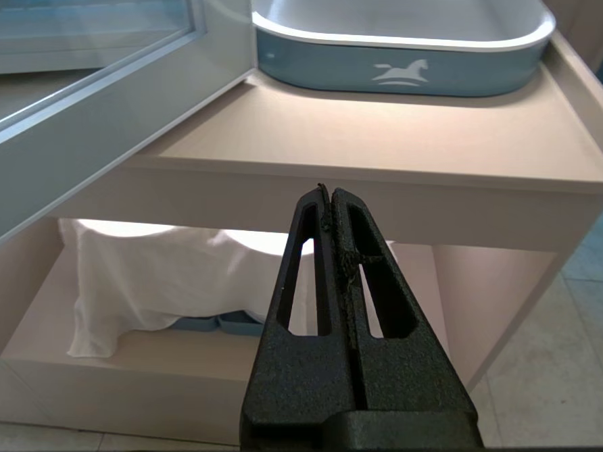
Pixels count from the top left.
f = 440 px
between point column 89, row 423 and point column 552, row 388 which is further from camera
Point column 552, row 388.
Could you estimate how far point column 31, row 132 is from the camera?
28.1 cm.
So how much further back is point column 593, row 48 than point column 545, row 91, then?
48.4 cm.
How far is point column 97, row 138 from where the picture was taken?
32.7 cm.
